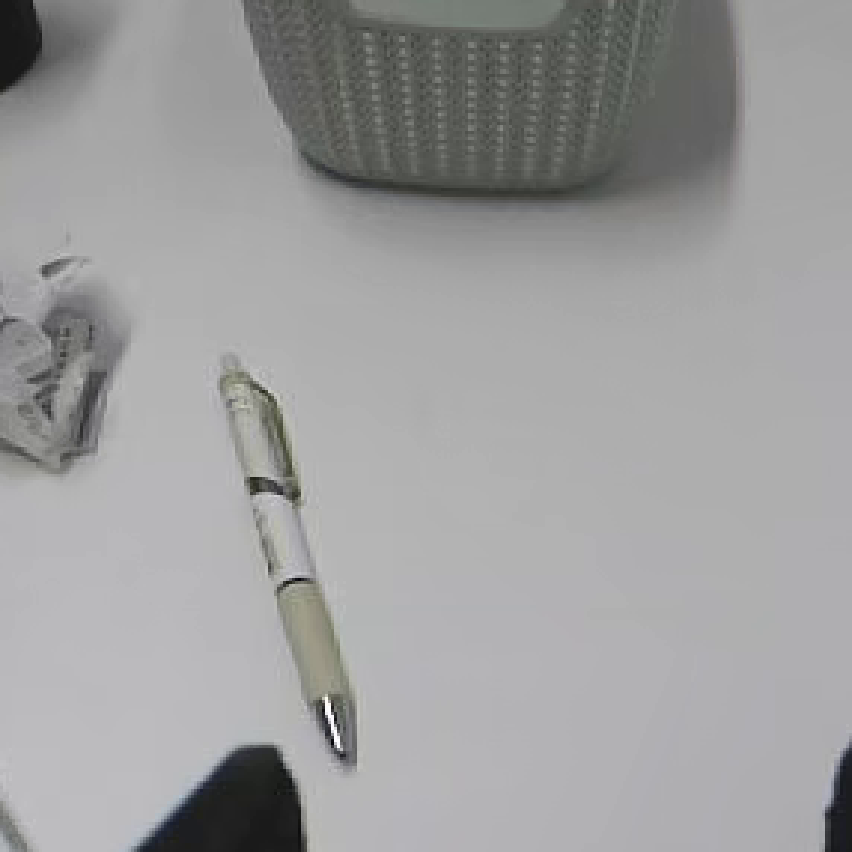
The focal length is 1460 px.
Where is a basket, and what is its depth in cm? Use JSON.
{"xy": [448, 37], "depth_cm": 44.6}
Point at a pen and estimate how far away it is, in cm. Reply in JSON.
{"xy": [257, 418], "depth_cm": 43.6}
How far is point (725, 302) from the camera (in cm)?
49.0
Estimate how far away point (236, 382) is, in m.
0.446
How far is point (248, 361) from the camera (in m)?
0.461
